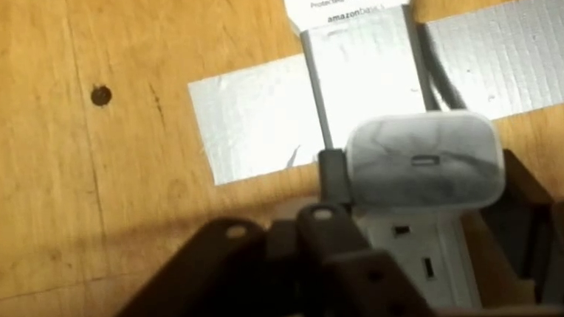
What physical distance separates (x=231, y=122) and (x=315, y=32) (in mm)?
59

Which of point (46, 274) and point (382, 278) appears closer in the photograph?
point (382, 278)

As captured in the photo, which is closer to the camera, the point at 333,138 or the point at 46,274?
the point at 333,138

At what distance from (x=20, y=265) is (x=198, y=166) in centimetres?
9.4

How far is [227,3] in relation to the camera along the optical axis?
0.830ft

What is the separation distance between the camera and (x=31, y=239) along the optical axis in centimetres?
26.0

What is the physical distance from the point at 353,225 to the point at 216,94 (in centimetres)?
14.7

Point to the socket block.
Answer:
[411,258]

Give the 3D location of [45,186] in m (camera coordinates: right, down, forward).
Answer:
(-0.108, 0.013, 0.261)

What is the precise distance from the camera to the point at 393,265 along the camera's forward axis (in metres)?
0.094

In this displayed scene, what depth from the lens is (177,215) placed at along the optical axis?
24.8 centimetres

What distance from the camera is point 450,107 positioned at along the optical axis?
0.745 ft

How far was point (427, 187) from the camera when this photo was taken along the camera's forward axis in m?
0.143

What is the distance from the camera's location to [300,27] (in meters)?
0.216

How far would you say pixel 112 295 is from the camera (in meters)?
0.250

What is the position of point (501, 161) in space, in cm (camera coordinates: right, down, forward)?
(5.8, 0.1, 13.9)

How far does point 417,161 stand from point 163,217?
14.0 cm

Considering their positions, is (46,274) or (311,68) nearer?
(311,68)
